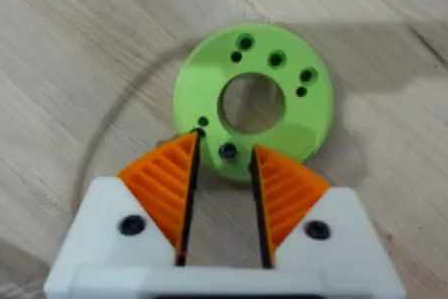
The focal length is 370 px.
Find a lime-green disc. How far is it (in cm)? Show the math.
Location: (253, 47)
Edges: (175, 125), (327, 73)
Apparent size = √((327 − 175)² + (125 − 73)²) = 161 px
Physical size ≈ 8.9 cm
Depth = focal length × physical size ÷ apparent size = 370 × 8.9 ÷ 161 = 20.5 cm
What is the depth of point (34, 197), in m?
0.245
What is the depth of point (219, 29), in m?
0.211
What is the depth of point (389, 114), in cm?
21.1
